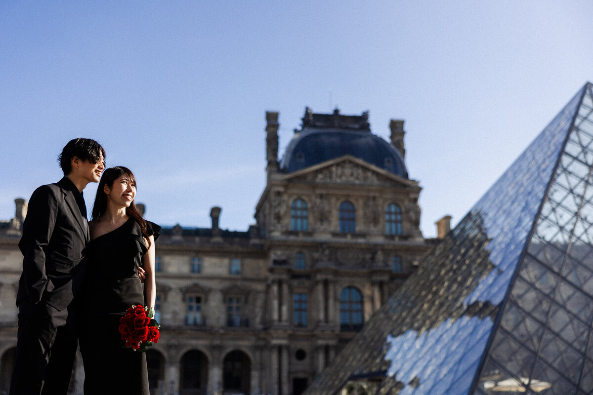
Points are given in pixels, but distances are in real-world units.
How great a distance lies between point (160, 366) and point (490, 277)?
29072 millimetres

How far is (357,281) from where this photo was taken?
137 feet

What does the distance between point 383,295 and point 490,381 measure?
29.5 m

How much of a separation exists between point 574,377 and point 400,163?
34.3 m

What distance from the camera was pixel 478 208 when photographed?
24.5 m

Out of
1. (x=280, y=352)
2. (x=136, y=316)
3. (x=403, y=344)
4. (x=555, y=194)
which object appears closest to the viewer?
(x=136, y=316)

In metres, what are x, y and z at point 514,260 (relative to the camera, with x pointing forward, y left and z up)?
(14.86, -4.58, -1.33)

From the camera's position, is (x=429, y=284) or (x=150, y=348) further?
(x=150, y=348)

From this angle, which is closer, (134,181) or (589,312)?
(134,181)

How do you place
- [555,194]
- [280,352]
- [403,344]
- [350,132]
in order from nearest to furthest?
[555,194]
[403,344]
[280,352]
[350,132]

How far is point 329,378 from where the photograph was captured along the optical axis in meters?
25.9

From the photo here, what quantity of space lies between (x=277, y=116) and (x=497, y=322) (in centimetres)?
3633

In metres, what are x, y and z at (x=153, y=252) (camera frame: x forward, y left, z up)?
(4.48, 0.90, -0.35)

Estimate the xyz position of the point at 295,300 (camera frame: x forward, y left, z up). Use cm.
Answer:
(4169, 7, -606)

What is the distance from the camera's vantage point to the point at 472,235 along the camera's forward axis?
21.4 m

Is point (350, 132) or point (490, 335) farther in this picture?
point (350, 132)

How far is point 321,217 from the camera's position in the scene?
4262 cm

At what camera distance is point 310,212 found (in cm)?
4272

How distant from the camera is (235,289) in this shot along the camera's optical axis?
138ft

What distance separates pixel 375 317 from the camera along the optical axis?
91.6ft

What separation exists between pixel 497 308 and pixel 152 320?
1094 centimetres

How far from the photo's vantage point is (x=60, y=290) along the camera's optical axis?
388 centimetres

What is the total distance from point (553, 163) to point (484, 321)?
5325mm
